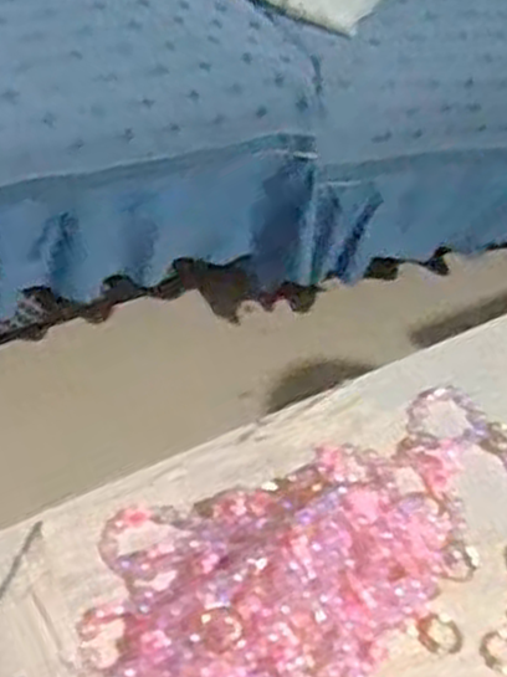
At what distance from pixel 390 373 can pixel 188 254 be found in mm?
607

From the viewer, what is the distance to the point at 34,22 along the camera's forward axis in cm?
104.1

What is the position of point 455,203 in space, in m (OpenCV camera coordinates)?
(0.287, -0.197, 1.432)

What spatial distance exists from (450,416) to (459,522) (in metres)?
0.085

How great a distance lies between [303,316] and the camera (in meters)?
1.491

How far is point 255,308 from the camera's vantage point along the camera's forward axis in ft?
4.810

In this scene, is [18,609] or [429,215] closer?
[18,609]

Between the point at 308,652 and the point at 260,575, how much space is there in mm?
50

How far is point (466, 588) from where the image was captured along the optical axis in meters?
0.576

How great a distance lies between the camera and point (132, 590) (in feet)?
1.756

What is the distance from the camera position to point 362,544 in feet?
1.792

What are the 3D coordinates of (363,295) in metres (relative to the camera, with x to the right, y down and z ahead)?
(0.166, -0.070, 1.536)

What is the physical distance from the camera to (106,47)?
3.482ft

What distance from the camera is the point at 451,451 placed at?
25.27 inches

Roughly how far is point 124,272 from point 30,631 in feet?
2.454

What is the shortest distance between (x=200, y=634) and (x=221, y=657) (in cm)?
1.4

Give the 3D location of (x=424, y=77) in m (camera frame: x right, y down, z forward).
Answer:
(0.217, -0.335, 1.256)

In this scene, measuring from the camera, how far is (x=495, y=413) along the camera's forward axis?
2.206ft

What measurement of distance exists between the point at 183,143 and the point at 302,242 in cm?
25.4

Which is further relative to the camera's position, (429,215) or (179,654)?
(429,215)
